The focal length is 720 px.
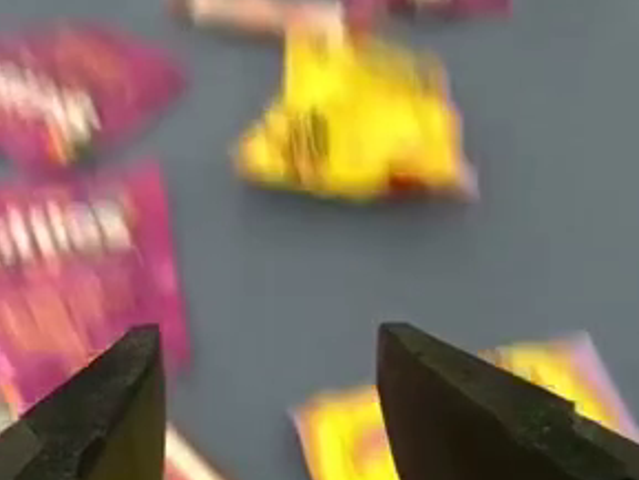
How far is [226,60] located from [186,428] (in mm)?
154

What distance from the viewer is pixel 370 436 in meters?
0.171

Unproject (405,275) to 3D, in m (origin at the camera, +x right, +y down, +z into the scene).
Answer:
(0.024, 0.010, 0.212)

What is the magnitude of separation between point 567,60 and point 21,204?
0.211m

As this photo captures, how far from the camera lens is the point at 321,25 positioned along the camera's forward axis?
28.4 cm

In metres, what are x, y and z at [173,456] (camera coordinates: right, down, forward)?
(-0.033, 0.049, 0.159)

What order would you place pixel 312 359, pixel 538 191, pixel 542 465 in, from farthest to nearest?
pixel 538 191 → pixel 312 359 → pixel 542 465

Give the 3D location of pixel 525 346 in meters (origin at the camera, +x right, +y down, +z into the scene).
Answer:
(0.053, 0.028, 0.200)

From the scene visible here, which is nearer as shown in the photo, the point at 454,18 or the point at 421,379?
the point at 421,379

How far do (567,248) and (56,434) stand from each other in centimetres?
18.7

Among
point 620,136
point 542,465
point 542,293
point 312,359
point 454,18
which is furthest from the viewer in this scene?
point 454,18

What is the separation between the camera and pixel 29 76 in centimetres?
25.2

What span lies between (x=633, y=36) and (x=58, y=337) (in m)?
0.254

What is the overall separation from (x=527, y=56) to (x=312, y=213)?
0.124m

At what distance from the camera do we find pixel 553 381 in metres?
0.180

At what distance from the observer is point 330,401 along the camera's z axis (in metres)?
0.181

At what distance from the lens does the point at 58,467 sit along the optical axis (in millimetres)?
60

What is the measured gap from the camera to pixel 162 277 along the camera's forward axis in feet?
0.655

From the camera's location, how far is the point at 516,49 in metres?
0.295

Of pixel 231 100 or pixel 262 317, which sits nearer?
pixel 262 317

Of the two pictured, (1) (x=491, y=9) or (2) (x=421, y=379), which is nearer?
(2) (x=421, y=379)

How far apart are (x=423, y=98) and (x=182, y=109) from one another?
0.083 metres

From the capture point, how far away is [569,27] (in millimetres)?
310
